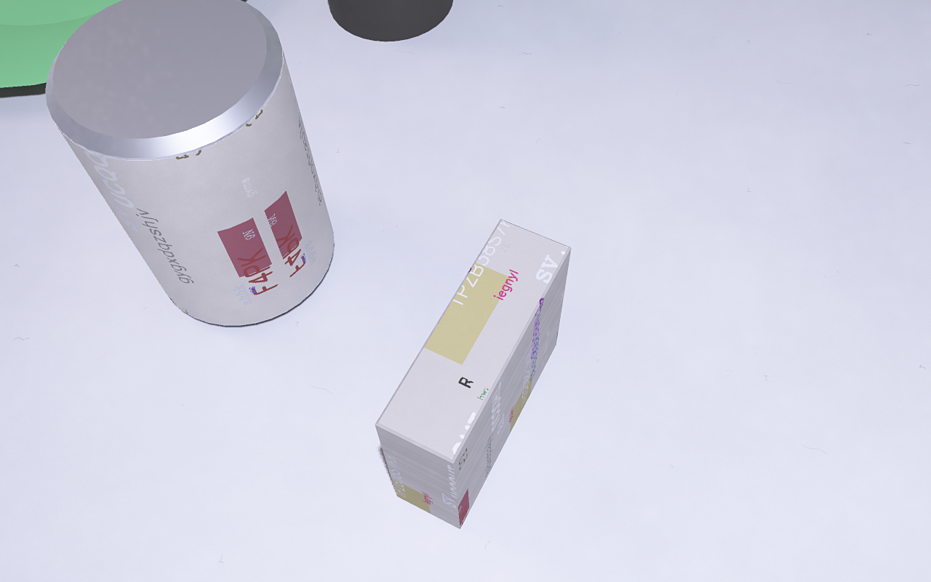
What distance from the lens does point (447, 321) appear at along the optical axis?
0.25 metres

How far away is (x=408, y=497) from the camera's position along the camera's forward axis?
0.29 metres

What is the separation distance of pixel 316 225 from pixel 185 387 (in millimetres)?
81

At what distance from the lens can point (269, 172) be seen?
26.9cm

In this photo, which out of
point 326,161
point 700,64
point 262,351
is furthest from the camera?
point 700,64

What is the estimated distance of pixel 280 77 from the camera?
0.26 metres

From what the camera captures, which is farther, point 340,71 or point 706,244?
point 340,71

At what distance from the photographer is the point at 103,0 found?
43.0 cm

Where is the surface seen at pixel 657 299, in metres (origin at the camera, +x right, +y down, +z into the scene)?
(0.078, 0.003, 0.334)

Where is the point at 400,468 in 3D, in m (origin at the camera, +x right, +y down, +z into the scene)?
(-0.021, 0.056, 0.260)

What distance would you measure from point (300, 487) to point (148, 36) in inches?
6.37

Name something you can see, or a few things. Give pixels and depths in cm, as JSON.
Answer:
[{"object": "can", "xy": [198, 152], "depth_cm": 24.3}]

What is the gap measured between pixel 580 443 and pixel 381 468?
0.241 feet

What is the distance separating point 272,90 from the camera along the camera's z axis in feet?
0.83

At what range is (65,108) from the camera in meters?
0.25

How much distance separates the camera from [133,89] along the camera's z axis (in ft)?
0.82

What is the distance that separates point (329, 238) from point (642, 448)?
5.86 inches

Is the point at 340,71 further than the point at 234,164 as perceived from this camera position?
Yes
